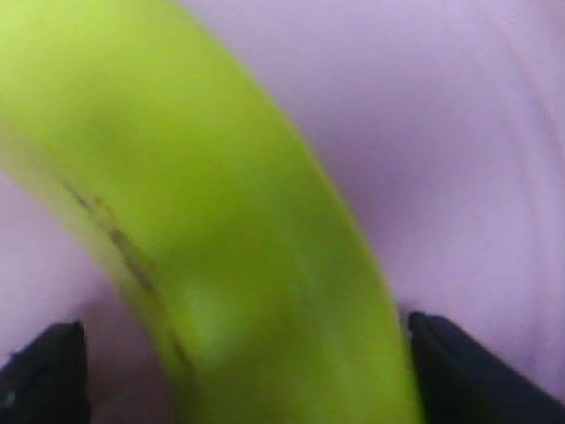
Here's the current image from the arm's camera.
Prompt: Based on this photo, what's the distance between the banana at 138,168 and the surface at 255,330, in inches? Answer in a sentence.
Response: It's about 1.1 in.

Prompt: Using depth, how far is the surface at 430,244 from the surface at 406,291, in inches? Answer in a sentence.
Response: I get 0.4 in.

Prompt: Could you tell me how far apart the surface at 195,83 and the surface at 438,35 really are, in inches? Tell me briefly.
Response: roughly 2.7 in

Prompt: From the surface at 155,384, how far is the surface at 116,161, in inches? Tell me briefly.
Response: Roughly 1.9 in.

Prompt: Can you tell me which is farther away, the banana at 138,168 or the surface at 155,384? Tell me briefly.
Response: The surface at 155,384, I'd say.

Prompt: Quick one: depth of the surface at 255,330, in inches? Tell me briefly.
Response: About 3.9 in from the camera.

Prompt: What's the camera depth reading for the surface at 195,83, in inches? Tell me briefly.
Response: 4.0 in from the camera.

Prompt: which one closer to camera, the surface at 430,244 or the surface at 116,161? Answer in a sentence.
Response: The surface at 116,161 is closest.

